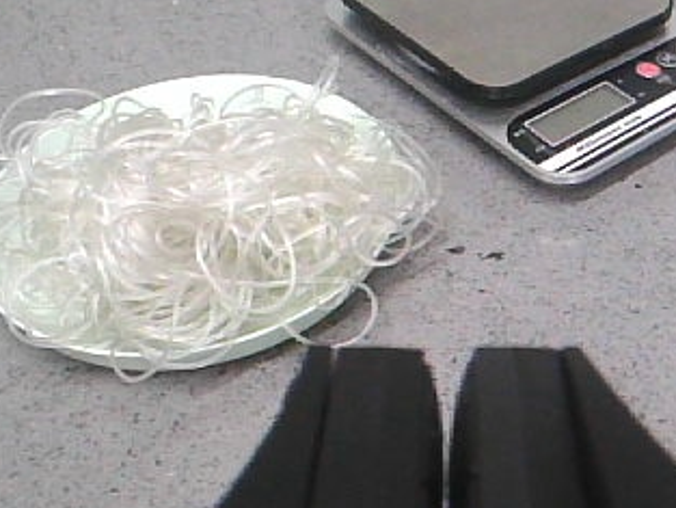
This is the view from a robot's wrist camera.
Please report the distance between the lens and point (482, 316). Looks like 430 millimetres.
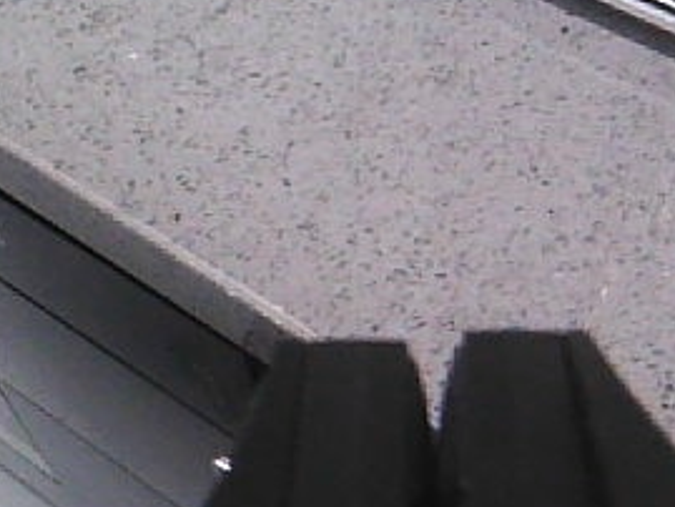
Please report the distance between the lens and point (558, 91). Looks like 403 millimetres.
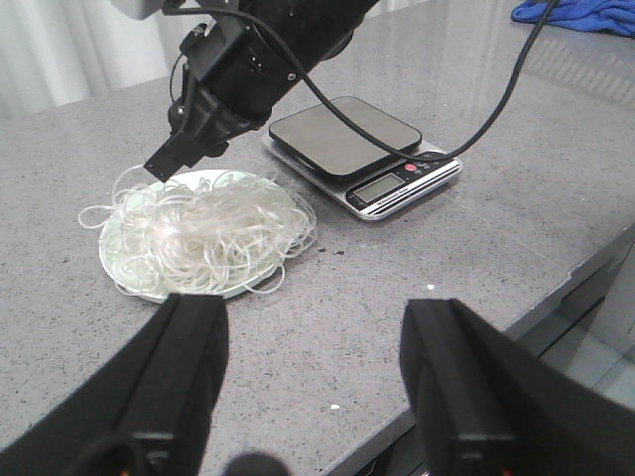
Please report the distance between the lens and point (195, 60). Looks like 329 millimetres.
